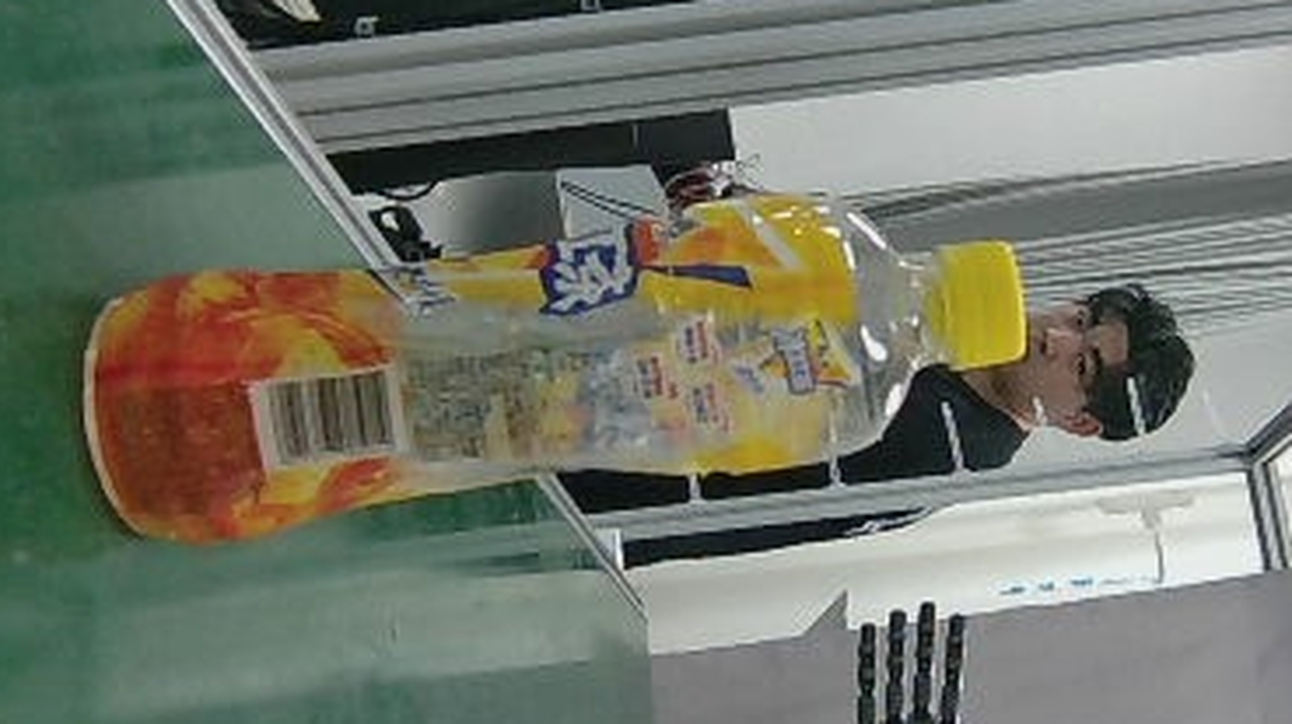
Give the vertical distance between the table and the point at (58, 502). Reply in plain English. Its height is 0.0 cm.
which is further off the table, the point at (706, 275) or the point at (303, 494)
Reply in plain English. The point at (706, 275) is higher.
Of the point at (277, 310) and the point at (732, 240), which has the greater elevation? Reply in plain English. The point at (732, 240) is higher.
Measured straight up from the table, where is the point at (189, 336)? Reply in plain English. Its height is 2.5 cm.
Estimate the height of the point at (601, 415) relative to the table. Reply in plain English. It's 11.6 cm up.
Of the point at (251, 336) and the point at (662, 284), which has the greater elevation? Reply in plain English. It's the point at (662, 284).
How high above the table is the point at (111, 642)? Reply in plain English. Its height is 0.0 cm.
